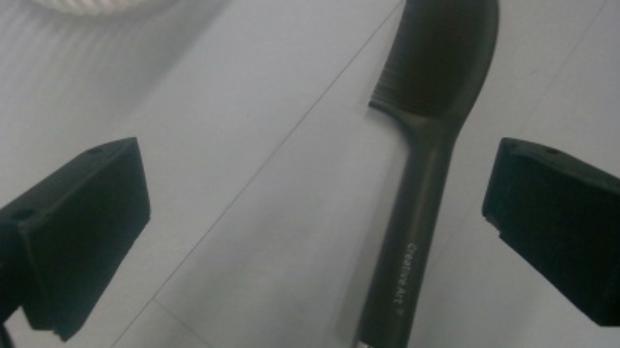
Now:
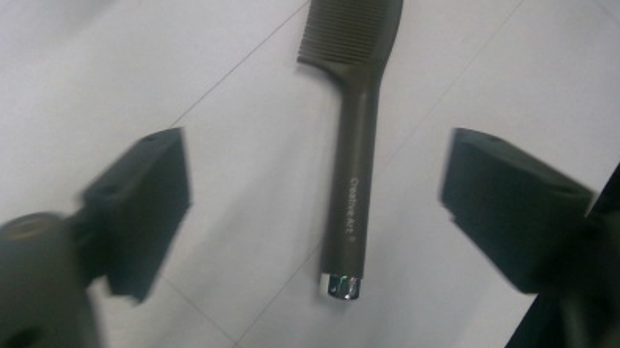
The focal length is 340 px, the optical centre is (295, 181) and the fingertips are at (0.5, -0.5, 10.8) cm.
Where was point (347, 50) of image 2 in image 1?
[423, 101]
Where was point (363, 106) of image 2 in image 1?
[431, 167]
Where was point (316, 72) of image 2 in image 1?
[387, 119]
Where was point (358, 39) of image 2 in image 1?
[436, 91]
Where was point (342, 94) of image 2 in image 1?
[411, 149]
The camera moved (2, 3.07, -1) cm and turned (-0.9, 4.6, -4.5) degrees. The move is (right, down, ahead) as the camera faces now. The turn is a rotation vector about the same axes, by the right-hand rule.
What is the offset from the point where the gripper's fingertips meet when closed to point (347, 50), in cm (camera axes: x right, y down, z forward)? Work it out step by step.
Same point in image 1: (423, 101)
Lens distortion: small
Without the rotation = (423, 101) rotated by (0.9, -4.6, 4.5) degrees = (399, 107)
Disparity in y = 107 - 50 = 57 px
Pixels from centre = 107 - 181 = -74 px
Depth = (focal length * move down - pixels from centre * move ahead) / disparity = (340 * 3.07 - (-74) * (-1)) / 57 = (1043.8 - 74) / 57 = 969.8 / 57 = 17.0 cm
Right of the camera = (x - centre x) * depth / focal length = (347 - 295) * 17.0 / 340 = 2.6 cm
Down from the camera = (y - centre y) * depth / focal length = (50 - 181) * 17.0 / 340 = -6.5 cm
From the fingertips = (right, down, depth) - fingertips = (2.6, -6.5, 17.0) - (0.5, -0.5, 10.8) = (2.1, -6.0, 6.2) cm
If I closed now, would that point be between the fingertips? no
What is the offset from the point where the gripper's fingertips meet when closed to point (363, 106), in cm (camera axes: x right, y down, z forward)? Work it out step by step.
Same point in image 1: (431, 167)
Lens distortion: small
Without the rotation = (431, 167) rotated by (0.9, -4.6, 4.5) degrees = (401, 171)
Disparity in y = 171 - 106 = 65 px
Pixels from centre = 171 - 181 = -10 px
Depth = (focal length * move down - pixels from centre * move ahead) / disparity = (340 * 3.07 - (-10) * (-1)) / 65 = (1043.8 - 10) / 65 = 1033.8 / 65 = 15.9 cm
Right of the camera = (x - centre x) * depth / focal length = (363 - 295) * 15.9 / 340 = 3.2 cm
Down from the camera = (y - centre y) * depth / focal length = (106 - 181) * 15.9 / 340 = -3.5 cm
From the fingertips = (right, down, depth) - fingertips = (3.2, -3.5, 15.9) - (0.5, -0.5, 10.8) = (2.7, -3.0, 5.1) cm
If I closed now, would that point be between the fingertips? no
